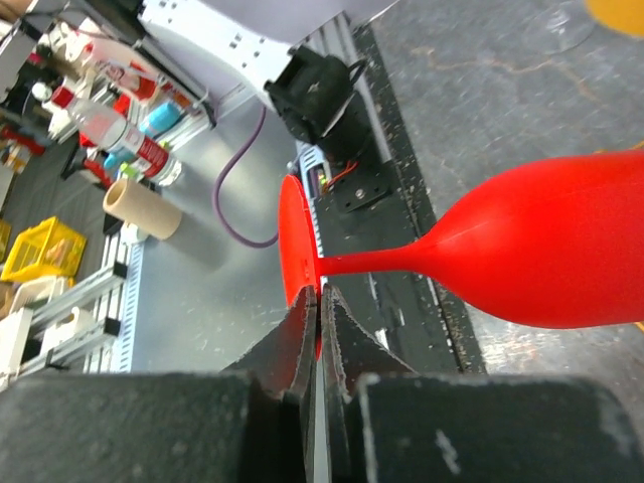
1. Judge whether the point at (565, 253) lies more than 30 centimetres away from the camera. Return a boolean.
False
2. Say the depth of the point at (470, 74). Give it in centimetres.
Its depth is about 52.4 centimetres.
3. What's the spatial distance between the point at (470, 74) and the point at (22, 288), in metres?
Best guess: 2.788 metres.
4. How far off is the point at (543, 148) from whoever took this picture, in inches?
It's about 16.9 inches away.
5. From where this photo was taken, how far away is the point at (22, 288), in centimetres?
The depth is 249.8 centimetres.
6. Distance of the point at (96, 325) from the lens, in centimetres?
Roughly 69.1 centimetres from the viewpoint.
